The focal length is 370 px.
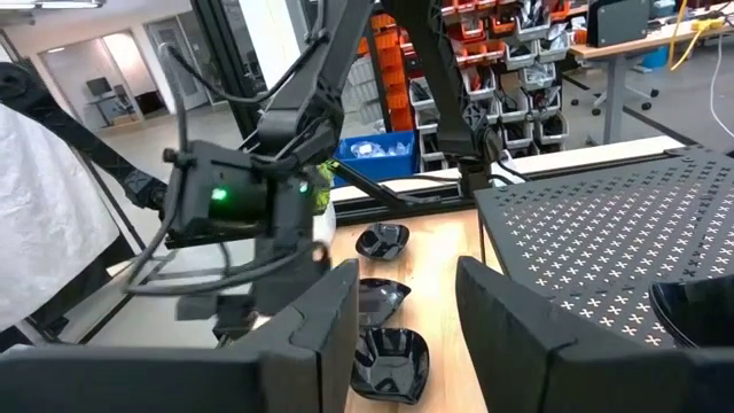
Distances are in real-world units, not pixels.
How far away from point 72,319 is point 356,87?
2.246 m

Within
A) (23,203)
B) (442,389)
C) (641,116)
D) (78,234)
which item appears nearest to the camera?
(442,389)

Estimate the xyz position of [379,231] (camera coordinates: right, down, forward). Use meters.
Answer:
(0.017, 0.036, 0.604)

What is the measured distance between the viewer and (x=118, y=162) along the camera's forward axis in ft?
1.948

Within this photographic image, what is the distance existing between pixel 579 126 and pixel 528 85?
107.4cm

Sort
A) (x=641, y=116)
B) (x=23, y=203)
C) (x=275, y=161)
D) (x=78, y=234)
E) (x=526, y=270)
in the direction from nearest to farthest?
(x=526, y=270) → (x=275, y=161) → (x=23, y=203) → (x=78, y=234) → (x=641, y=116)

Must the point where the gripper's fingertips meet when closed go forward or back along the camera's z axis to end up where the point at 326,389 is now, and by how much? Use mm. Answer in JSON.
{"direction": "back", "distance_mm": 45}

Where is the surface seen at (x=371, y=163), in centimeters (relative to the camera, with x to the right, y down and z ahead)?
(1.5, -26.1, 215.3)

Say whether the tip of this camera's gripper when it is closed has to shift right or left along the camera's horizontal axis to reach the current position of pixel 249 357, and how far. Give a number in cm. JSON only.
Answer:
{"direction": "left", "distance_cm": 2.2}

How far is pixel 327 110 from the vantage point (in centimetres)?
33.5

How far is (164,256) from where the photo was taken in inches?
100.68

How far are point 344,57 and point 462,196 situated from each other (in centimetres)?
37.1

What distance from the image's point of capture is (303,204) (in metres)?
0.327

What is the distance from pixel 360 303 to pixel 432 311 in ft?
0.295

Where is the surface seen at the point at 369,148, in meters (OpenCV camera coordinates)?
(0.009, -0.377, 2.335)

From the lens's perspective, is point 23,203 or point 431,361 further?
point 23,203

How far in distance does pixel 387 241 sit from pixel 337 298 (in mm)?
505

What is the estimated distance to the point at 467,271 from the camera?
9.5 centimetres

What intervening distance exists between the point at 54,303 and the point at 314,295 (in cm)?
256.3

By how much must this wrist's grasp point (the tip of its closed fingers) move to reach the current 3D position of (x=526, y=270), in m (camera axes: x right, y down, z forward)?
(0.104, 0.026, 0.159)

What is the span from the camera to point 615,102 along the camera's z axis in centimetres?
216.2

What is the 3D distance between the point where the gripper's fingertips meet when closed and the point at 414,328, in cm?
35.7

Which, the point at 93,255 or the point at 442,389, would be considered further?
the point at 93,255

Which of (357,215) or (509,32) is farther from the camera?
(509,32)

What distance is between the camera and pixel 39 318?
188.7 centimetres

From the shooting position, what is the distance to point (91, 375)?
0.036 metres

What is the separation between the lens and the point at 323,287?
0.275 feet
